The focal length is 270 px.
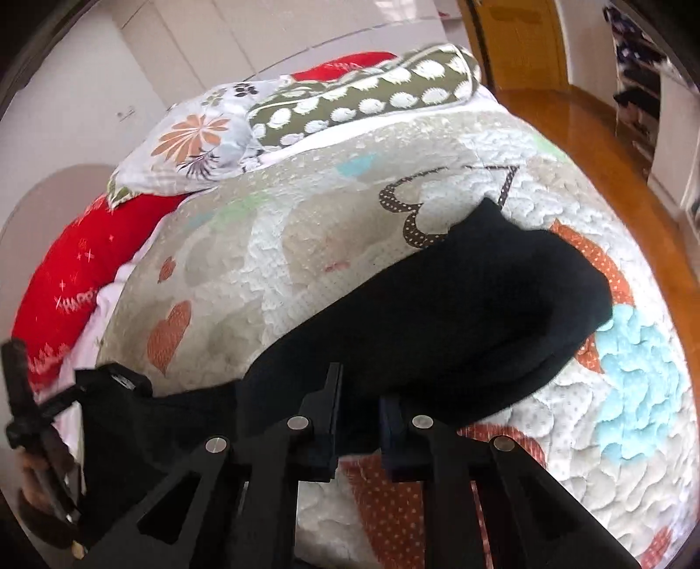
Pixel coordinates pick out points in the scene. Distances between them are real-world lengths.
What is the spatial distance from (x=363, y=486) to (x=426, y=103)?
17.80 inches

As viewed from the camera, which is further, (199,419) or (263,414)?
(199,419)

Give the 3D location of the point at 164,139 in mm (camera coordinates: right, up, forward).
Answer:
(-428, 361, 404)

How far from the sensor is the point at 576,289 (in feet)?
0.301

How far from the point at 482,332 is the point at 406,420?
0.053 meters

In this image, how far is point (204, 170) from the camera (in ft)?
1.372

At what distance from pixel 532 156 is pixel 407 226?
156mm

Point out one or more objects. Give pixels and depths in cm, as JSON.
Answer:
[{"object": "pillows", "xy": [350, 100], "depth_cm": 33.5}, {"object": "quilt", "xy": [350, 227], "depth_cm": 21.4}]

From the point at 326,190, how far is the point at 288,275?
11.1 cm

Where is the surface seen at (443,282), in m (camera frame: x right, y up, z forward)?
(0.043, 0.010, 0.130)

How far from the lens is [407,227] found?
0.189 metres

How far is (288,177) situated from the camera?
32.7 centimetres

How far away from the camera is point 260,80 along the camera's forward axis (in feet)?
1.644

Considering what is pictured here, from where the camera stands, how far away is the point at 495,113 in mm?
266

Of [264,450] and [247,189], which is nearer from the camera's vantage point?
[264,450]

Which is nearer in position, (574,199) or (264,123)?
(574,199)

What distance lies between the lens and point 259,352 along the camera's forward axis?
0.591ft

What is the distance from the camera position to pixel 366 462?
114 mm
